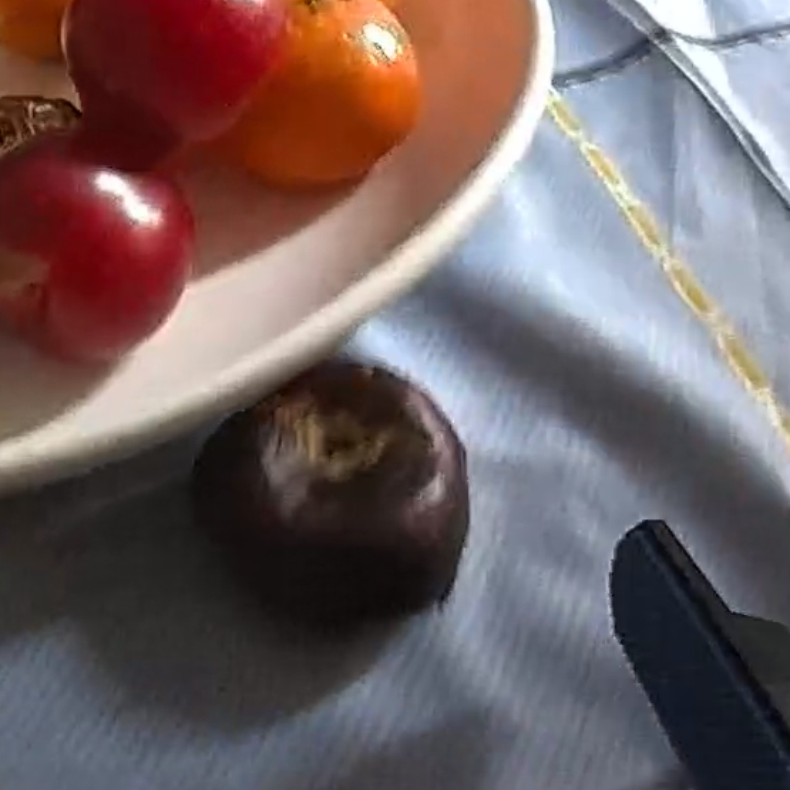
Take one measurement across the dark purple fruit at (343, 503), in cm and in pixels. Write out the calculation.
Actual size: about 4.0 cm
Edge pixels: (231, 572), (456, 435)
Size in pixels = sqrt((456 - 231)^2 + (572 - 435)^2) = 263 px
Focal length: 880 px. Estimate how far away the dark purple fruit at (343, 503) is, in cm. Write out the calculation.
Depth = focal length * actual size / size in pixels = 880 * 4.0 / 263 = 13.4 cm
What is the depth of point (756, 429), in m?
0.145
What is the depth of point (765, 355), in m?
0.157
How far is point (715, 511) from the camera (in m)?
0.136
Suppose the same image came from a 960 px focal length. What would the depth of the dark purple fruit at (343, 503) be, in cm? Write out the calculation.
Depth = focal length * actual size / size in pixels = 960 * 4.0 / 263 = 14.6 cm
